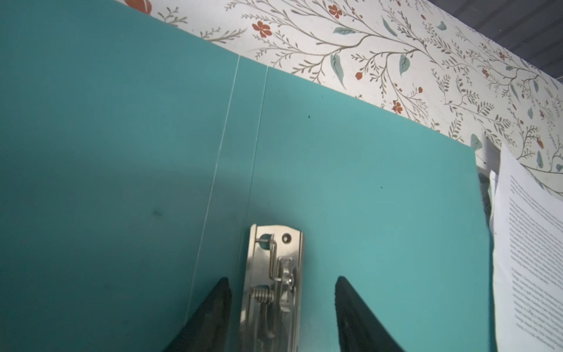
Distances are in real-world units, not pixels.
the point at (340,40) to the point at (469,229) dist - 199 millimeters.
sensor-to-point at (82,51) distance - 103 millimeters.
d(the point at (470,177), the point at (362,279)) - 168 millimeters.
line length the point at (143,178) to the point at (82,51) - 71 millimeters.
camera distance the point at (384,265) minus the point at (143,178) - 37 millimeters.
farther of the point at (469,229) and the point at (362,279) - The point at (469,229).
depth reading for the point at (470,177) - 199 millimeters.
